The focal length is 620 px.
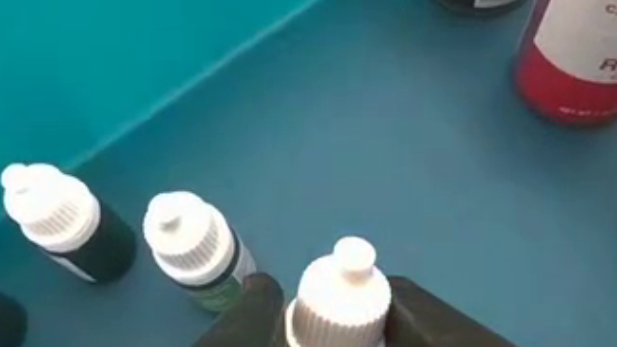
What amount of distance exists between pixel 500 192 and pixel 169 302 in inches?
3.72

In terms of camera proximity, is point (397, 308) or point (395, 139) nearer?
point (397, 308)

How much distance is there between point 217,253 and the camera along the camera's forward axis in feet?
0.434

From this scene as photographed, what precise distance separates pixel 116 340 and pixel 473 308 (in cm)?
9.4

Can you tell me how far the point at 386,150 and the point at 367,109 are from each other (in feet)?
0.049

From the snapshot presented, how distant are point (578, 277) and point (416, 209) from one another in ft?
0.143

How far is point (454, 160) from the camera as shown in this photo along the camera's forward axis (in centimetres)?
17.5

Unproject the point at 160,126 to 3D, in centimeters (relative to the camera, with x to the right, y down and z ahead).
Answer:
(-4.6, -1.4, 18.8)

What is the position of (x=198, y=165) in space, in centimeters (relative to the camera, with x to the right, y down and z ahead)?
(-3.3, -0.2, 18.1)

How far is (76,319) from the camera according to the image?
0.539 ft

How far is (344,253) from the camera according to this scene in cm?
9.3

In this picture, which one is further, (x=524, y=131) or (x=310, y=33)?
(x=310, y=33)

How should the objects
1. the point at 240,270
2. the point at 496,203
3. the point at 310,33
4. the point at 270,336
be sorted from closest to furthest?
1. the point at 270,336
2. the point at 240,270
3. the point at 496,203
4. the point at 310,33

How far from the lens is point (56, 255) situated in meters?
0.146

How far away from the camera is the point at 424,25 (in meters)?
0.195

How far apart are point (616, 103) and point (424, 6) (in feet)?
0.214

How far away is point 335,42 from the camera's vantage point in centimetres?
19.6

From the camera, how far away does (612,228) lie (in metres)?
0.162

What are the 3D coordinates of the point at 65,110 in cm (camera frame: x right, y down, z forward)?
(-6.8, -1.7, 16.9)

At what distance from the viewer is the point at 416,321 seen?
0.086m

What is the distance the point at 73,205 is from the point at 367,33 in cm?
10.6

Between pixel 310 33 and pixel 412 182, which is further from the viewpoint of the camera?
pixel 310 33

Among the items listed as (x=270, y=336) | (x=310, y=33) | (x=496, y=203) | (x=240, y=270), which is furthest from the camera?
(x=310, y=33)
